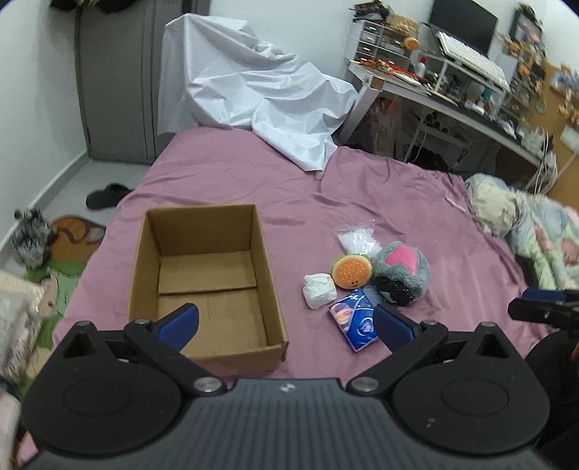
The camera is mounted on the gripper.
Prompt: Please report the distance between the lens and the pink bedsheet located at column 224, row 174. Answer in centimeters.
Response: 55 centimeters

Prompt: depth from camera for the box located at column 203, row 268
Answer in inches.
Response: 15 inches

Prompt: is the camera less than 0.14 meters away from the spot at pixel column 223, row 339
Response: nope

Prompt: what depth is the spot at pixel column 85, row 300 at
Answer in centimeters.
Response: 30 centimeters

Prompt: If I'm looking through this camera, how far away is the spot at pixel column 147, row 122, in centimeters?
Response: 115 centimeters

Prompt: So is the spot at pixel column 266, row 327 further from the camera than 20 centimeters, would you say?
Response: yep

